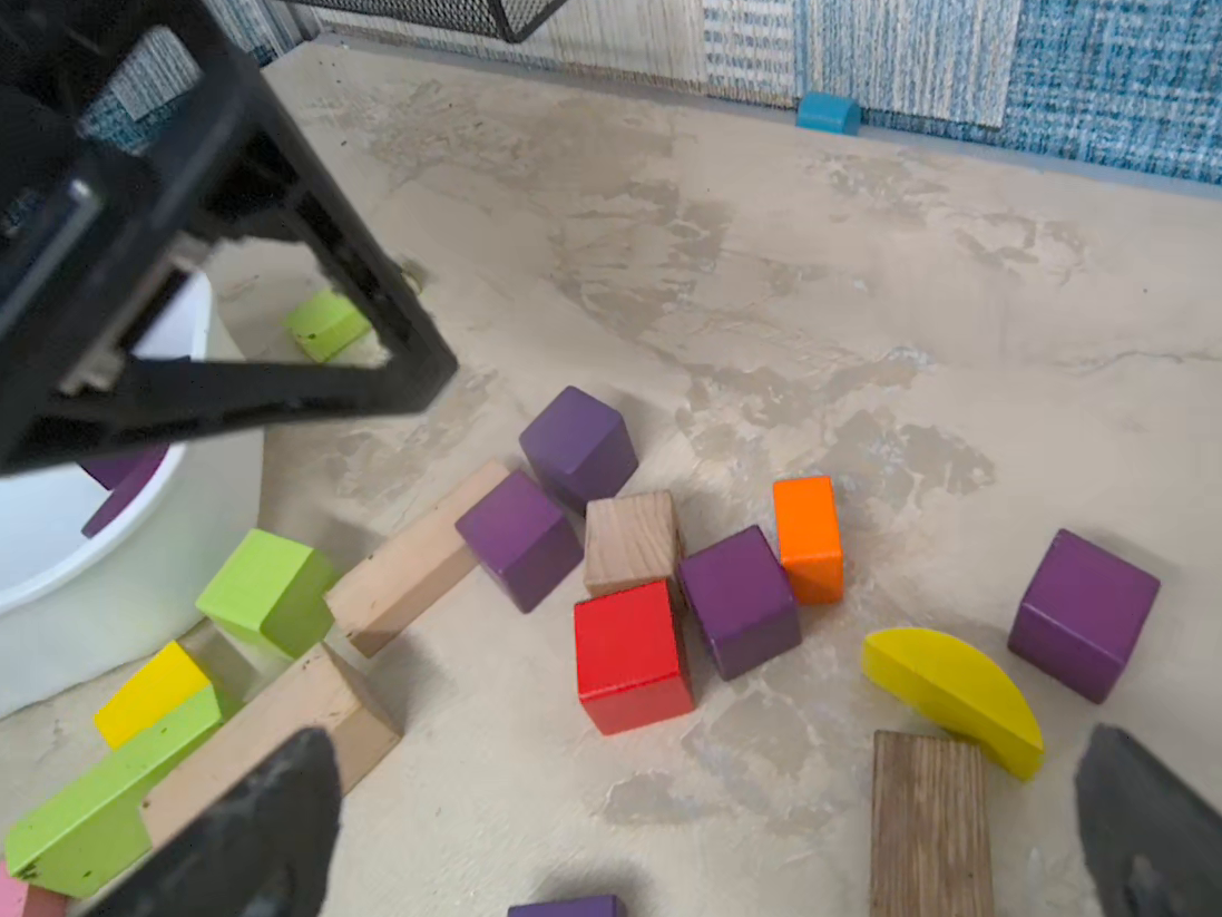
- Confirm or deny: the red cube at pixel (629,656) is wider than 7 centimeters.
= No.
